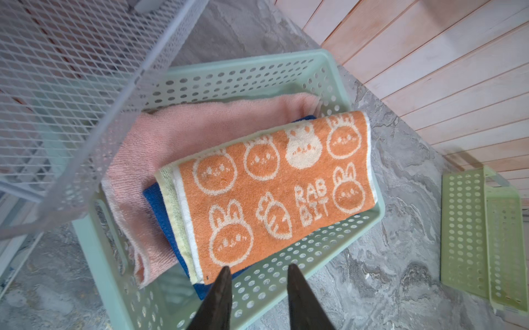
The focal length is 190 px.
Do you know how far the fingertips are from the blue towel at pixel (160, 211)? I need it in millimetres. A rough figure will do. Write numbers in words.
one hundred fifty millimetres
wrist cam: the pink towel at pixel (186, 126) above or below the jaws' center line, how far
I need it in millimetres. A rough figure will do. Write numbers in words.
up by twenty-seven millimetres
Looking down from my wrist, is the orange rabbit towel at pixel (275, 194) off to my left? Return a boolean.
false
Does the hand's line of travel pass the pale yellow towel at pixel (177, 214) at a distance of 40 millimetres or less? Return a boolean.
false
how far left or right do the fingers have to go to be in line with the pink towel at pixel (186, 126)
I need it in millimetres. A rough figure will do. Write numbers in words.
left by ninety-one millimetres
